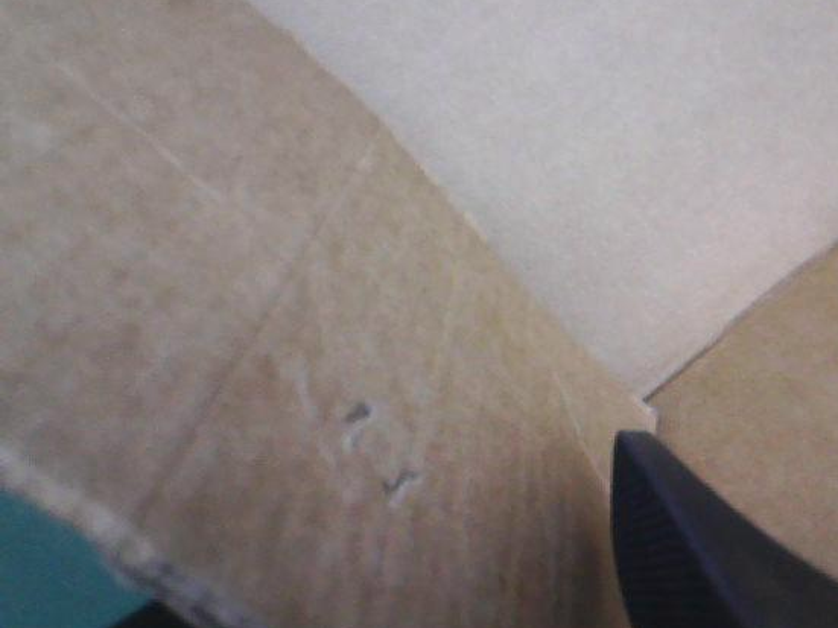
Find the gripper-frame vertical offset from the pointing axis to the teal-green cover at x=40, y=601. Down: 7 centimeters.
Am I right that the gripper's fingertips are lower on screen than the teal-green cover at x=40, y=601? No.
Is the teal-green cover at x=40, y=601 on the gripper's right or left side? Left.
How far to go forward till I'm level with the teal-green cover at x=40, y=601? About 5 centimeters.
